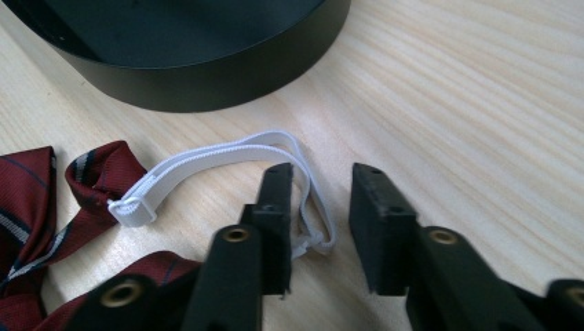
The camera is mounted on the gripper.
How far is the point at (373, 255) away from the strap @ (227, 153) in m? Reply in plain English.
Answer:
Approximately 0.064 metres.
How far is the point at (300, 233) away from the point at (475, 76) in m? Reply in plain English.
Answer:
Approximately 0.102 metres.
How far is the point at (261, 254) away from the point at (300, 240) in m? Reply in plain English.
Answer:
Approximately 0.040 metres.
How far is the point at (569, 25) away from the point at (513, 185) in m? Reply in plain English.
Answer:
Approximately 0.088 metres.
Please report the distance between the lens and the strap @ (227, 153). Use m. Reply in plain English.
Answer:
Estimated at 0.112 metres.
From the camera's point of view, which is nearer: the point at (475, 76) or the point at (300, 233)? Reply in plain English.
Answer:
The point at (300, 233), I think.
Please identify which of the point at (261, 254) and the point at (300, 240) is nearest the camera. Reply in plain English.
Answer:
The point at (261, 254), I think.
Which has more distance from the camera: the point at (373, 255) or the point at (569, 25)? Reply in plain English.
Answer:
The point at (569, 25) is further.
